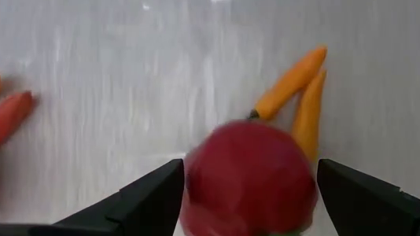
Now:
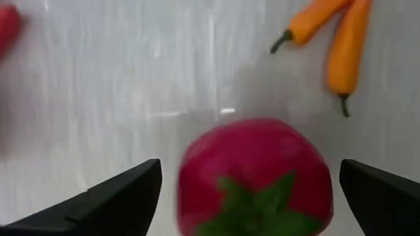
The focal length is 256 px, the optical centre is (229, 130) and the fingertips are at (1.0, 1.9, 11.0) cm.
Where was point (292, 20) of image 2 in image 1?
[256, 102]
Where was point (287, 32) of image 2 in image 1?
[253, 112]
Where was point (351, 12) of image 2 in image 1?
[306, 93]
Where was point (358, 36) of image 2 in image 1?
[313, 112]
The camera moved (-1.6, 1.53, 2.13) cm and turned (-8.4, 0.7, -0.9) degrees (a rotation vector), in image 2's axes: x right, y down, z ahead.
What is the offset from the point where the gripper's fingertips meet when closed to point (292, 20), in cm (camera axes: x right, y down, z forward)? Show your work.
Same point in image 1: (256, 102)
Lens distortion: small
Corrected for the turn = (256, 102) rotated by (8.4, -0.7, 0.9) degrees = (254, 64)
Shift in y = 64 - 20 = 44 px
Pixels from centre = 64 - 130 = -66 px
Depth = (focal length * move down - pixels from centre * move ahead) / shift = (256 * 1.53 - (-66) * 2.13) / 44 = (391.68 - (-140.58)) / 44 = 532.26 / 44 = 12.1 cm
Right of the camera = (x - centre x) * depth / focal length = (292 - 229) * 12.1 / 256 = 3.0 cm
Down from the camera = (y - centre y) * depth / focal length = (20 - 130) * 12.1 / 256 = -5.2 cm
Offset = (right, down, depth) - fingertips = (3.0, -5.2, 12.1) - (1.0, 1.9, 11.0) = (2.0, -7.1, 1.1) cm
Between the fingers? no
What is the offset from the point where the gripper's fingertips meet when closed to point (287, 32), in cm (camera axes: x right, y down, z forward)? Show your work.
Same point in image 1: (253, 112)
Lens distortion: small
Corrected for the turn = (253, 112) rotated by (8.4, -0.7, 0.9) degrees = (251, 74)
Shift in y = 74 - 32 = 42 px
Pixels from centre = 74 - 130 = -56 px
Depth = (focal length * move down - pixels from centre * move ahead) / shift = (256 * 1.53 - (-56) * 2.13) / 42 = (391.68 - (-119.28)) / 42 = 510.96 / 42 = 12.2 cm
Right of the camera = (x - centre x) * depth / focal length = (287 - 229) * 12.2 / 256 = 2.8 cm
Down from the camera = (y - centre y) * depth / focal length = (32 - 130) * 12.2 / 256 = -4.7 cm
Offset = (right, down, depth) - fingertips = (2.8, -4.7, 12.2) - (1.0, 1.9, 11.0) = (1.8, -6.6, 1.2) cm
Between the fingers? no
